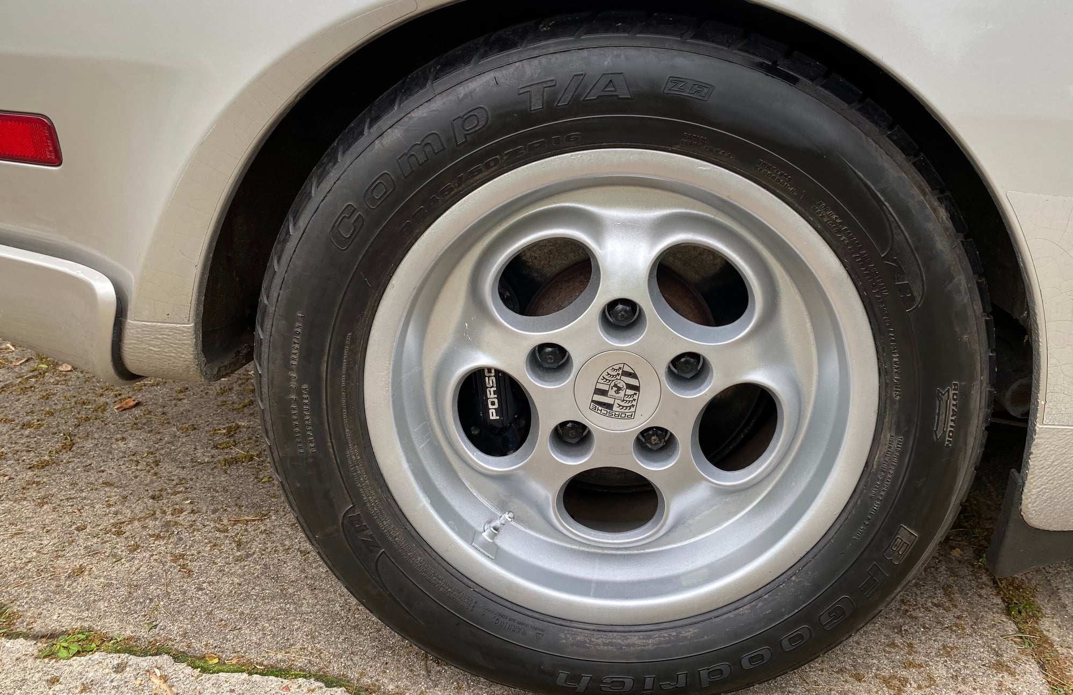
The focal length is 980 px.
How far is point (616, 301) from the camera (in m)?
0.86
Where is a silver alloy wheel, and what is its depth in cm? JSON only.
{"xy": [694, 492], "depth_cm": 91.2}
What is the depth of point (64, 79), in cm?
79.1
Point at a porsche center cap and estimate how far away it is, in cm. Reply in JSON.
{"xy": [617, 390], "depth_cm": 86.1}
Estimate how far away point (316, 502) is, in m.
0.86
